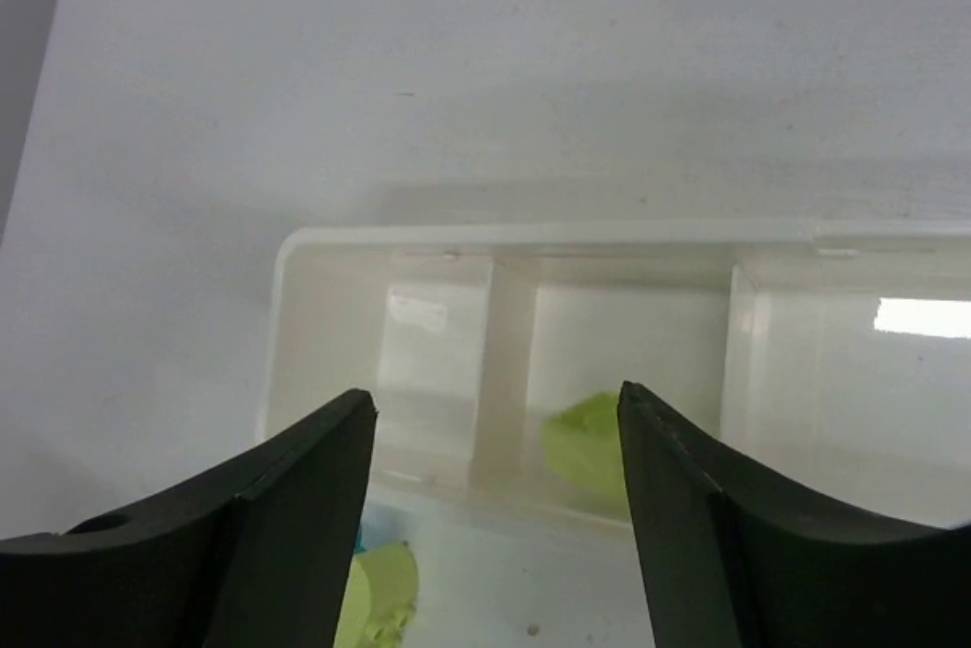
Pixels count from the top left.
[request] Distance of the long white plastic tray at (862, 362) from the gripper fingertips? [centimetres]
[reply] approx 13.0 cm
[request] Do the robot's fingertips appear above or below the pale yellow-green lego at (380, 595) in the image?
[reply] The robot's fingertips appear above the pale yellow-green lego at (380, 595) in the image.
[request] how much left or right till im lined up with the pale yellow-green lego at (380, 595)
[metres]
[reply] Around 0.052 m left.
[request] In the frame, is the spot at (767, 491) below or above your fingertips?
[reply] The spot at (767, 491) appears below the fingertips in the frame.
